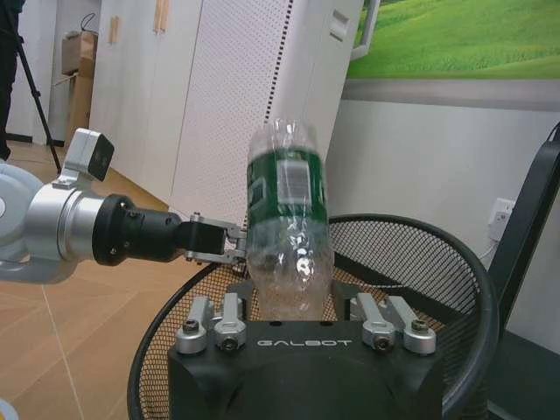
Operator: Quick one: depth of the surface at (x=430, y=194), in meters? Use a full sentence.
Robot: The estimated depth of the surface at (x=430, y=194) from the camera is 1.156 meters.
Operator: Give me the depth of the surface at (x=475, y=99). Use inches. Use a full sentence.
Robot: Looking through the camera, the surface at (x=475, y=99) is about 41.6 inches away.
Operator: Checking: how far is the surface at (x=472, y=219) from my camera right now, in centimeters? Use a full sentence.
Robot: From where the picture was taken, the surface at (x=472, y=219) is about 105.7 centimeters away.
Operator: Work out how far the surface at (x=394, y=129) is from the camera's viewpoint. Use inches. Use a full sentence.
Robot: The surface at (x=394, y=129) has a depth from the camera of 49.7 inches.
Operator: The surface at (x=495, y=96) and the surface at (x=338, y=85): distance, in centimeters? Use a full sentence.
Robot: The distance from the surface at (x=495, y=96) to the surface at (x=338, y=85) is 47.2 centimeters.
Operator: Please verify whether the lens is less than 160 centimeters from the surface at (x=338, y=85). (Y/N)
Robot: Y
